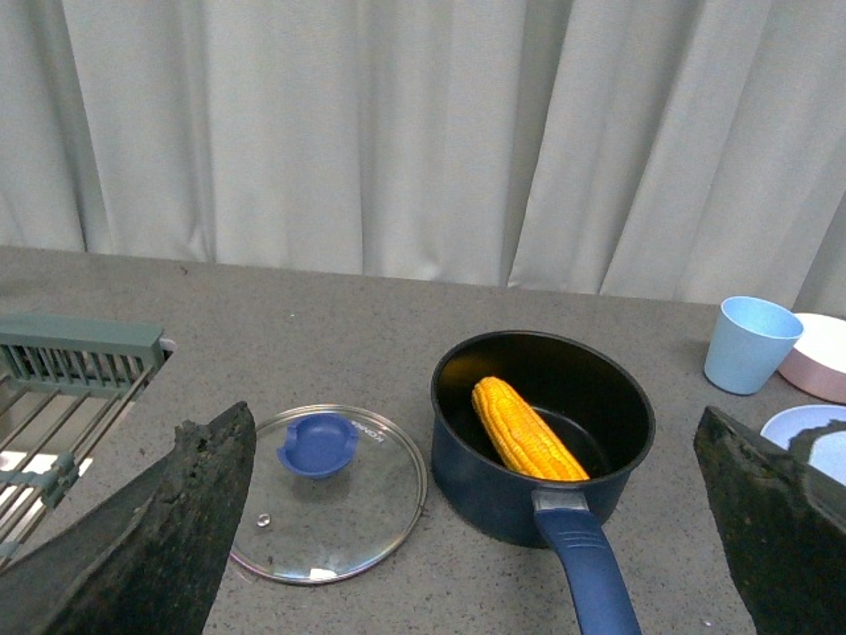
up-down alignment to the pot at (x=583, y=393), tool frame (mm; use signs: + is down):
+224
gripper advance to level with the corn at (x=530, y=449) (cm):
21.2
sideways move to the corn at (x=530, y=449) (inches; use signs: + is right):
+2.7
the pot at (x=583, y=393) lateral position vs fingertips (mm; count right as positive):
+135
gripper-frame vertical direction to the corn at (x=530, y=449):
down
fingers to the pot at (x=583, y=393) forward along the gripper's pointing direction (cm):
30.3
